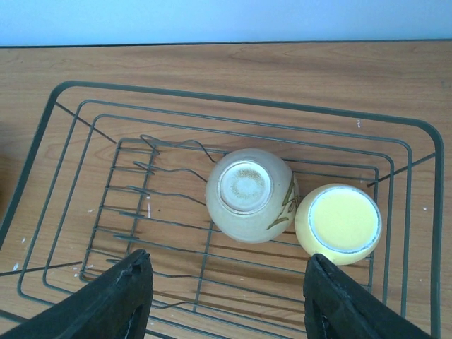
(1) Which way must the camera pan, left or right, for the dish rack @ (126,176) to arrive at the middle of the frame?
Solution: Left.
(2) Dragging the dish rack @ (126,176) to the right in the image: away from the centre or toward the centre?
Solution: Toward the centre.
